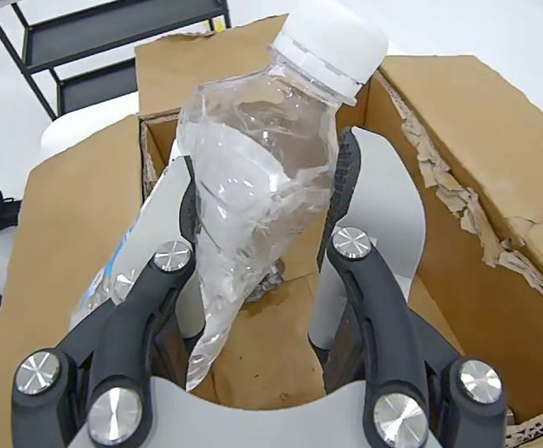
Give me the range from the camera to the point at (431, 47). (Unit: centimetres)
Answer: 163.0
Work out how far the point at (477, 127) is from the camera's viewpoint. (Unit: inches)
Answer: 12.4
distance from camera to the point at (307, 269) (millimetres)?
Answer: 446
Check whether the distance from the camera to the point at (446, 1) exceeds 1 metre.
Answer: Yes.
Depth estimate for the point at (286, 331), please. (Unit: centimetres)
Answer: 41.7
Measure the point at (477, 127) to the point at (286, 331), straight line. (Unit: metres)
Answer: 0.265
